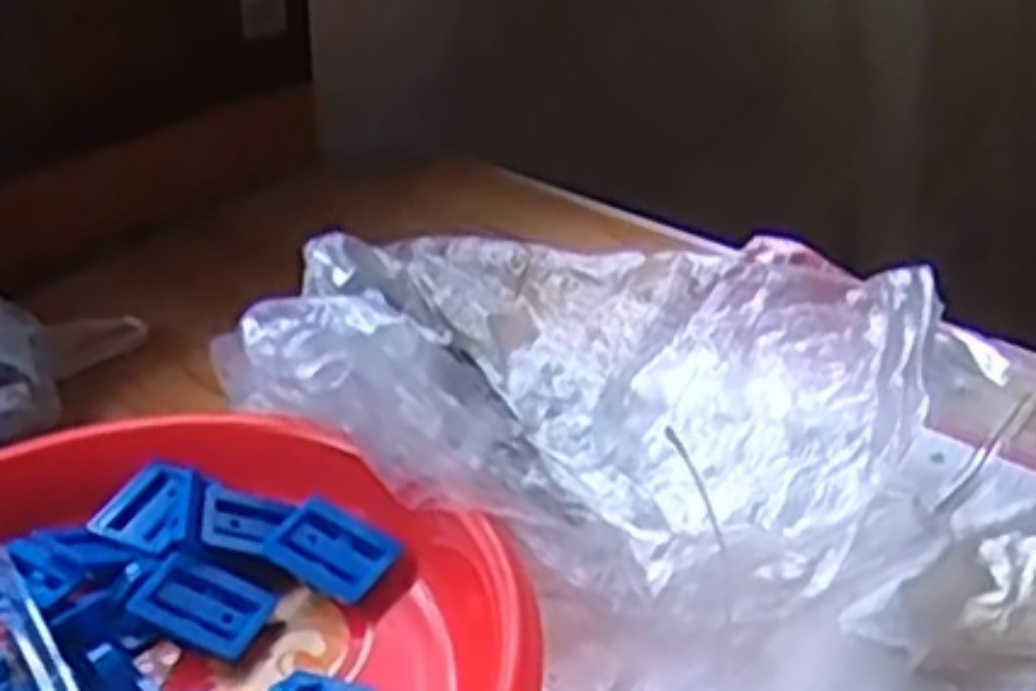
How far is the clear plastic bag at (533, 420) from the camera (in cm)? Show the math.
Edges: (215, 359), (925, 416)
True size ≈ 27.4 cm
Size in the image = √((925 − 215)² + (416 − 359)²) = 712 px
Focal length ≈ 1380 px
Depth = focal length × true size / size in the image = 1380 × 27.4 / 712 = 53.1 cm
